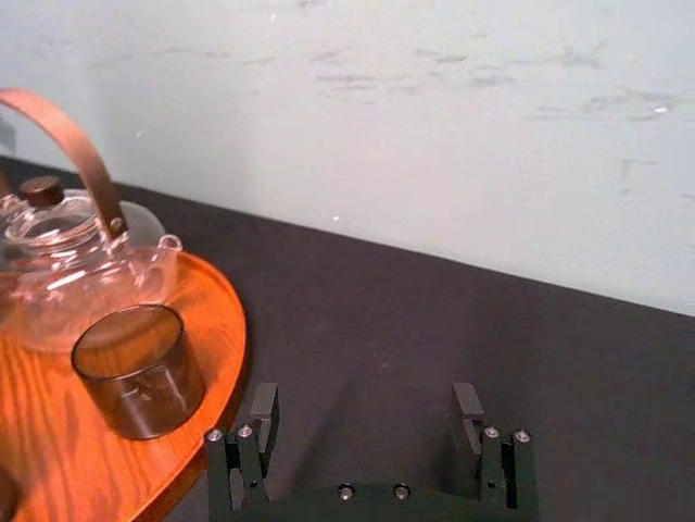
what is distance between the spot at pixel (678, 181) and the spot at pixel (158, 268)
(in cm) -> About 38.2 cm apart.
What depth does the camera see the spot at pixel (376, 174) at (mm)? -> It's 413 mm away.
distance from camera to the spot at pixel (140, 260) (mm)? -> 328 mm or so.
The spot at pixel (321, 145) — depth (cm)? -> Maybe 42.4 cm.
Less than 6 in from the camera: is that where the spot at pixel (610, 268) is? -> No.
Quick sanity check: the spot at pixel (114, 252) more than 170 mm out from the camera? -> Yes.
